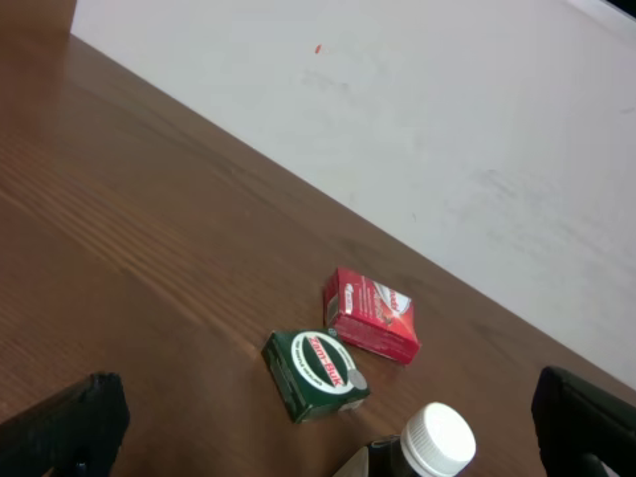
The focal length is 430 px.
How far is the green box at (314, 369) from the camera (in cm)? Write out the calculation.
Real span ≈ 6.2 cm
Endpoints: (297, 331), (333, 411)
Span in pixels = √((333 − 297)² + (411 − 331)²) = 88 px
Distance = focal length × real span / span in pixels = 430 × 6.2 / 88 = 30.3 cm
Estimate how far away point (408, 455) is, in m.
0.196
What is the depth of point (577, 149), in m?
0.528
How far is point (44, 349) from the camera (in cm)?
25.3
